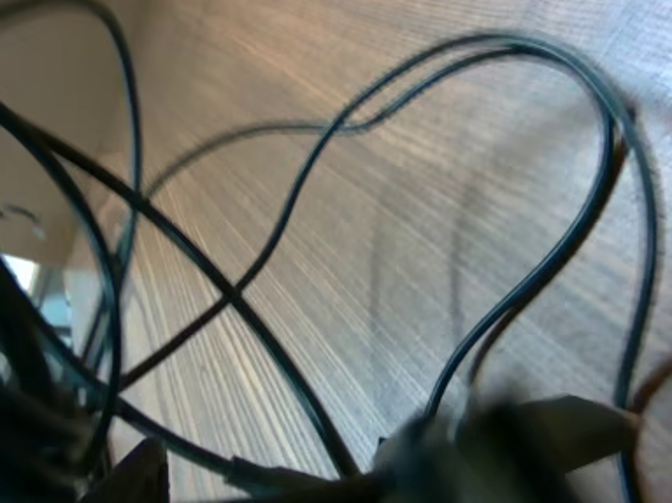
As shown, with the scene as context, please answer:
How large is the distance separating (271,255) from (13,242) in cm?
61.7

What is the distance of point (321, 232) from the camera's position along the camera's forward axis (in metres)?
0.276

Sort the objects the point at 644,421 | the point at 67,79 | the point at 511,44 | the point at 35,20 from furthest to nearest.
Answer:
the point at 67,79
the point at 35,20
the point at 511,44
the point at 644,421

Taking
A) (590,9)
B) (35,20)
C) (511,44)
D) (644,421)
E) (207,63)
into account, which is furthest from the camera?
(35,20)

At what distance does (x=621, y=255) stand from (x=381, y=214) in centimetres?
10.2

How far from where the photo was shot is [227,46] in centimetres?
42.8

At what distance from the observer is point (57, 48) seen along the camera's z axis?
2.181 ft

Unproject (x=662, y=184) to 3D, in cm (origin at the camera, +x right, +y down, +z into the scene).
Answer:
(8.3, -1.7, 15.4)

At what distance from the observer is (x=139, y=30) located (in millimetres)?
687

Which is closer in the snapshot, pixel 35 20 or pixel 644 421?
pixel 644 421

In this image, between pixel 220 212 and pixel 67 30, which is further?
pixel 67 30

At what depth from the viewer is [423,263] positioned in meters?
0.217

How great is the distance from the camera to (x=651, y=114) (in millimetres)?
160

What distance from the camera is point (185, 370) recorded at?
379mm

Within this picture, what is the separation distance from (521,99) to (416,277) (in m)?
0.072

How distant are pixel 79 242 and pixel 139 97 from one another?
256mm

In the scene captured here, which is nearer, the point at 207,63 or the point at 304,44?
the point at 304,44

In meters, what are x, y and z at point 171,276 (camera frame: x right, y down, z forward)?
(-0.130, 0.019, 0.436)

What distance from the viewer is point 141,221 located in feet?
1.745

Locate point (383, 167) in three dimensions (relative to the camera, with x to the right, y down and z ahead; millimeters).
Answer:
(19, -36, 247)

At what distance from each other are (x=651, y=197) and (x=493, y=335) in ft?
0.196

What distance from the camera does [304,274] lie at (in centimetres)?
28.2

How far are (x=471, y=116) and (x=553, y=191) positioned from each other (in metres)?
0.048
